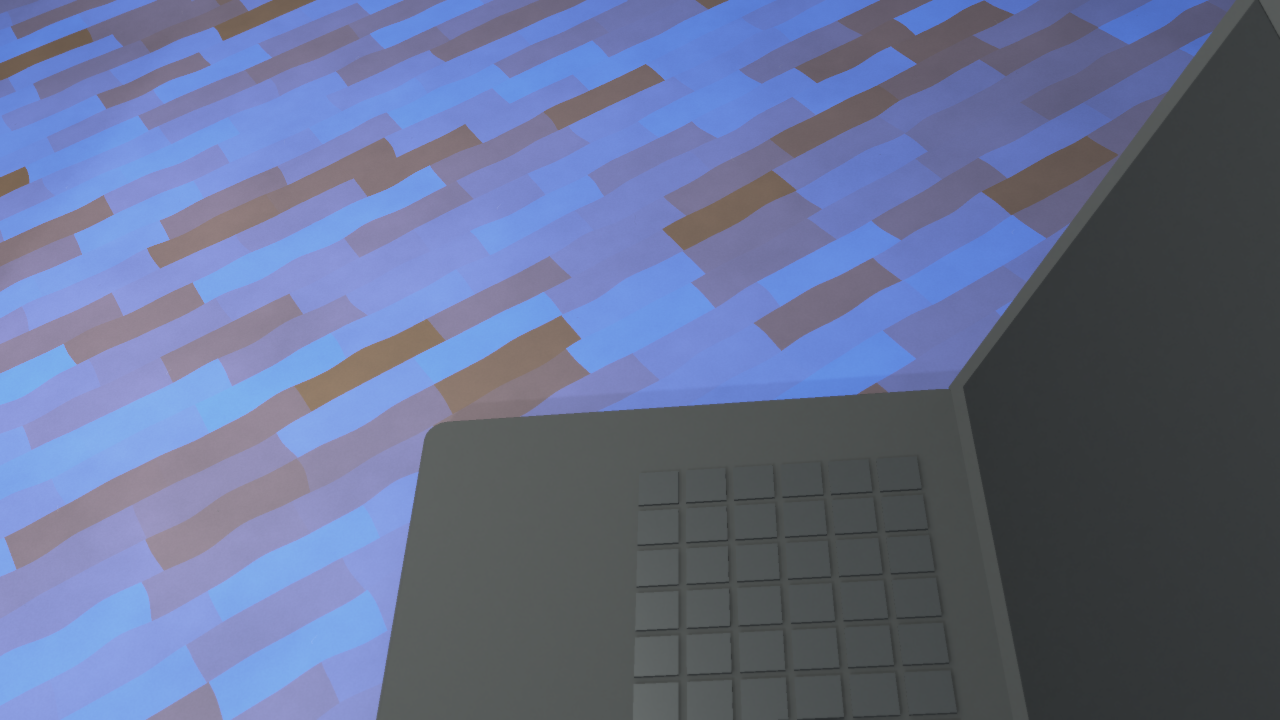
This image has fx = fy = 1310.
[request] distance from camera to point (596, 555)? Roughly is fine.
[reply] around 507mm
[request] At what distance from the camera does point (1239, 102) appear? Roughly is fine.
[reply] around 394mm
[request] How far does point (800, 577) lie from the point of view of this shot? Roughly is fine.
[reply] around 487mm
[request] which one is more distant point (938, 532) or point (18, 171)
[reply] point (18, 171)
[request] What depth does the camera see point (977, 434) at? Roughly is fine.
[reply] around 509mm
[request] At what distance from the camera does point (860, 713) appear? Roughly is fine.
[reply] around 447mm
